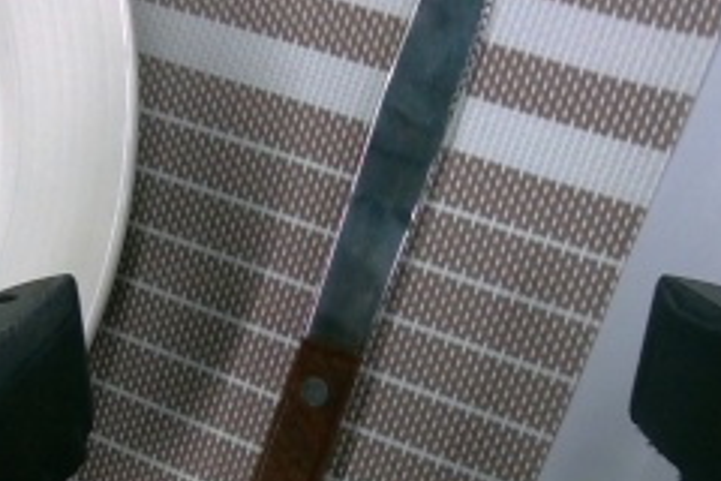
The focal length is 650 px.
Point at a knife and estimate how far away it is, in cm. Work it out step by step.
Location: (340, 347)
Edges: (309, 325), (363, 344)
Apparent size = √((363 - 309)² + (344 - 325)²) = 57 px
True size ≈ 1.3 cm
Distance from the camera = focal length × true size / apparent size = 650 × 1.3 / 57 = 14.8 cm
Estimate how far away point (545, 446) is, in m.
0.138
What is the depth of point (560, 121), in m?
0.133
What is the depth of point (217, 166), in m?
0.147
